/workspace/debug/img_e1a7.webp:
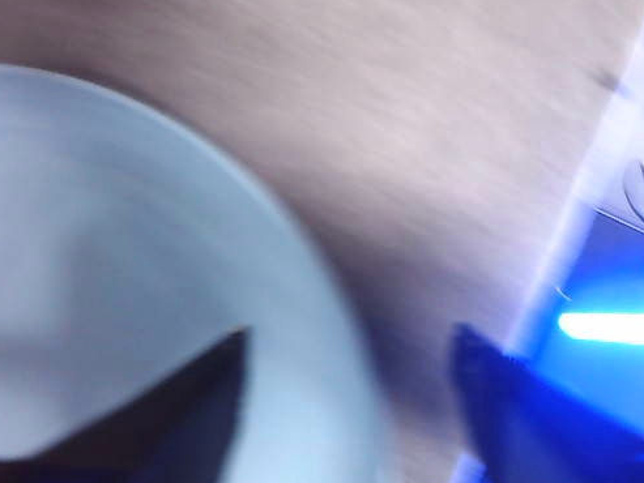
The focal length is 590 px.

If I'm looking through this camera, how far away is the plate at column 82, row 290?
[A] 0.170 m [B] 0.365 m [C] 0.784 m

[A] 0.170 m

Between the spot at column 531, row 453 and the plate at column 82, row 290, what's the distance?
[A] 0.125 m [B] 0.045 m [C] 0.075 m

[A] 0.125 m

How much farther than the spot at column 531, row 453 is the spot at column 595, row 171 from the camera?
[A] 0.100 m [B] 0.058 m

[B] 0.058 m

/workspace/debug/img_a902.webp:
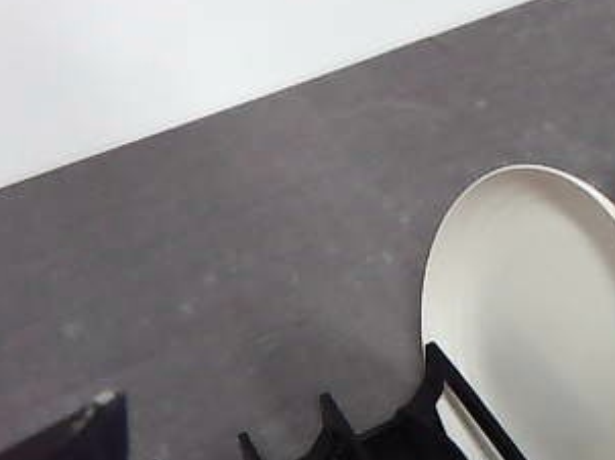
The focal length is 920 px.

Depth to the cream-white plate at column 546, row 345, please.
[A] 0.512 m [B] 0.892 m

[A] 0.512 m

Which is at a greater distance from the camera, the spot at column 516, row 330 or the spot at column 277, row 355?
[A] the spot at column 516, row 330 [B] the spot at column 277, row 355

[B] the spot at column 277, row 355

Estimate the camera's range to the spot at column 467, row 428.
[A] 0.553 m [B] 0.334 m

[A] 0.553 m

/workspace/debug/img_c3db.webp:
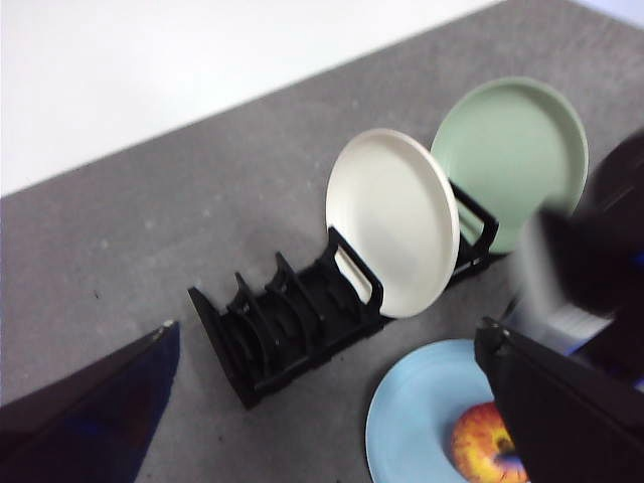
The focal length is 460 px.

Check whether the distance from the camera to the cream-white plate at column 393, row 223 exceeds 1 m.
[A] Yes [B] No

[B] No

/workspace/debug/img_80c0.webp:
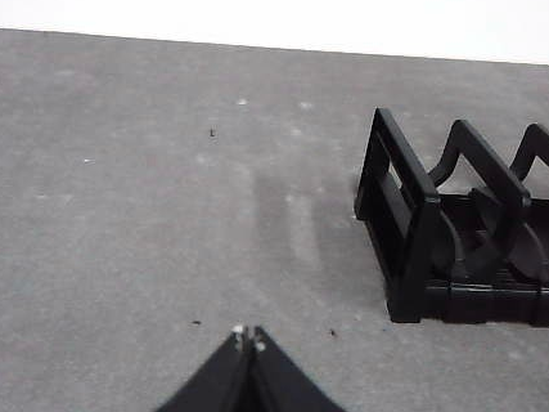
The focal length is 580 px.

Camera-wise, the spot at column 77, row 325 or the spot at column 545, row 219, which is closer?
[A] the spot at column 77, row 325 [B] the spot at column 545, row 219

[A] the spot at column 77, row 325

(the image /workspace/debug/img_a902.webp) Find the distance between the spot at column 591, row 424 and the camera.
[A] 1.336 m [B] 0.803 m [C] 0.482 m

[C] 0.482 m

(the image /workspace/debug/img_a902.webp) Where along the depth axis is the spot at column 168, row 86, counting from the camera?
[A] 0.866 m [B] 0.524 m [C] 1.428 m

[A] 0.866 m

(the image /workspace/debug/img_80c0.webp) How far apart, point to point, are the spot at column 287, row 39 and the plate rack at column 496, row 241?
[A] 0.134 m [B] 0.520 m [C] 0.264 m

[B] 0.520 m

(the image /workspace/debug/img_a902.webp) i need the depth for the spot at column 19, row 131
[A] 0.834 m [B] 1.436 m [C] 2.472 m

[A] 0.834 m

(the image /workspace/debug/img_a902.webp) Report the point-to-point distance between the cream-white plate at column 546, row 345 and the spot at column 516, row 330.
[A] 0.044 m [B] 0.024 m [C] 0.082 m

[B] 0.024 m

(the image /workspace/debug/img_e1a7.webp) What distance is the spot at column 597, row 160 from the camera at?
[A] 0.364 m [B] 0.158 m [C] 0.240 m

[B] 0.158 m

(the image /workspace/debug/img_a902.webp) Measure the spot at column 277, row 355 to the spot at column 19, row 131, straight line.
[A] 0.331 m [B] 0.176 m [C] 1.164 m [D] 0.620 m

[A] 0.331 m

